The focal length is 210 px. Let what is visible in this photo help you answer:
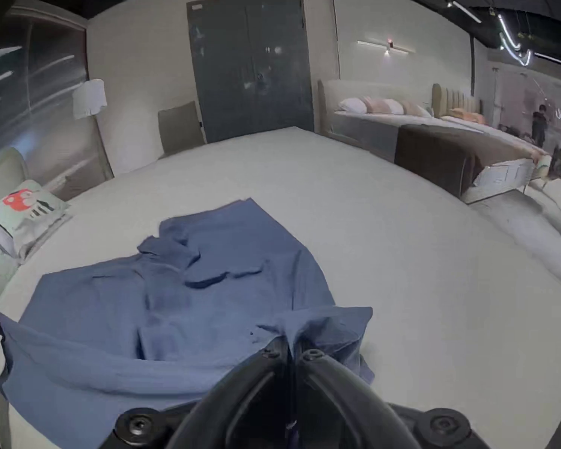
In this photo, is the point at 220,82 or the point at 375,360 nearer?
the point at 375,360

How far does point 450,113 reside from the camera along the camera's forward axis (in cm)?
287.9

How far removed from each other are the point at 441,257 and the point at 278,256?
0.21m

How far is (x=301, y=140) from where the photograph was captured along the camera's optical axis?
0.88 m

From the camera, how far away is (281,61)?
2.25m

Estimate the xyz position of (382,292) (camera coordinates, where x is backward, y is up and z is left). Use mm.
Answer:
(-197, -70, -106)

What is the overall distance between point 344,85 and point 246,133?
1.44 m

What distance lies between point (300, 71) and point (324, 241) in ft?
9.58

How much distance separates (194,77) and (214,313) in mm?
2846

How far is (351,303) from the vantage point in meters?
0.19

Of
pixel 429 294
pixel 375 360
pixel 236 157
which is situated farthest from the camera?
pixel 236 157

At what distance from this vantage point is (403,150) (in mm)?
1444

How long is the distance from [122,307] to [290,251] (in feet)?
0.71

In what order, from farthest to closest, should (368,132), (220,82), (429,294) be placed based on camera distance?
1. (220,82)
2. (368,132)
3. (429,294)

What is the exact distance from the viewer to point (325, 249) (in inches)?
10.53

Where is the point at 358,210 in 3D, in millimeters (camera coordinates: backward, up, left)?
(-342, 26, -130)

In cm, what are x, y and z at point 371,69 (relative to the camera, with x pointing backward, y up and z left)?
(-246.4, 234.7, -127.9)

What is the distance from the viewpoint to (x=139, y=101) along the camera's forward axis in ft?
6.47

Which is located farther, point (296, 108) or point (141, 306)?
point (296, 108)

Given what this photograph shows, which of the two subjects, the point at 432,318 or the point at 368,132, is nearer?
the point at 432,318

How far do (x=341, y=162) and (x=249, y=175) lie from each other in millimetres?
257

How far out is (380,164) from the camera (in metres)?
0.54

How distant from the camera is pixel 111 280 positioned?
0.807ft
